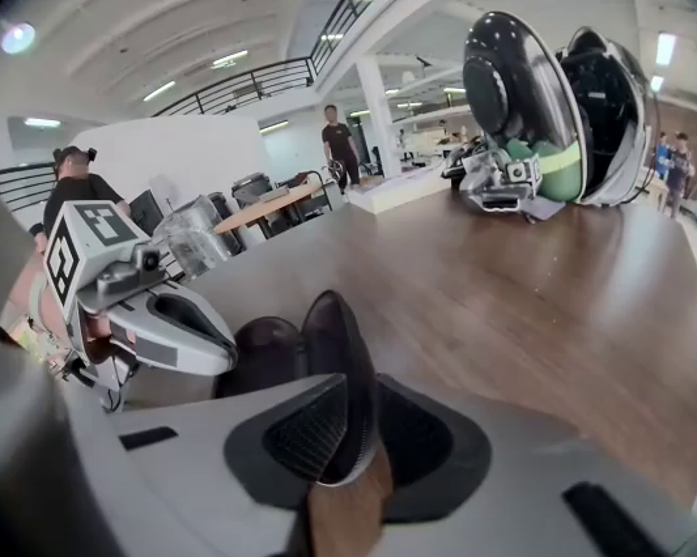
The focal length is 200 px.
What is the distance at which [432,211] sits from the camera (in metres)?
0.40

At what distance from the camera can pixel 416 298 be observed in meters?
0.22

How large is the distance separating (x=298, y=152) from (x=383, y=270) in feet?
18.71

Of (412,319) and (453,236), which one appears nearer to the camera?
(412,319)

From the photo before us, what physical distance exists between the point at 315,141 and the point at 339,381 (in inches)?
234.58

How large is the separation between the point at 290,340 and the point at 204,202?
2.69 m

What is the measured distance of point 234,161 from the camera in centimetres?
279.3

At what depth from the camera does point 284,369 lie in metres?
0.16

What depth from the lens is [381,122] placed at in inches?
107.23

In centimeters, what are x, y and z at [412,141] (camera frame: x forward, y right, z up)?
(266.0, 98.9, 216.6)

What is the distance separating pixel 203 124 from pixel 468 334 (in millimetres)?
4288

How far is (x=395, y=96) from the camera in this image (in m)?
2.31

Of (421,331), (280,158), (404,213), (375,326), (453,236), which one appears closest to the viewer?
(421,331)

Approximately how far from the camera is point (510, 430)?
91 millimetres

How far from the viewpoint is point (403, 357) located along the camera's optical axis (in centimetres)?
16.8

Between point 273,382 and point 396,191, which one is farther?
point 396,191

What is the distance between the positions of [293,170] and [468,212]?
5.55m

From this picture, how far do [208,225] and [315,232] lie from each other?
7.452 ft

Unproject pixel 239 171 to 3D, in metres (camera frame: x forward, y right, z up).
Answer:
(2.872, -1.834, 1.778)

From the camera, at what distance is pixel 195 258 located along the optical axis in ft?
6.85

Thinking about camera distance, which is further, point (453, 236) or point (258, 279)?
point (258, 279)

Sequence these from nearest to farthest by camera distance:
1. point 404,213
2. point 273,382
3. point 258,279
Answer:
point 273,382 < point 258,279 < point 404,213

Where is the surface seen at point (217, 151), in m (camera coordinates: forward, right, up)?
(2.617, -2.182, 2.094)
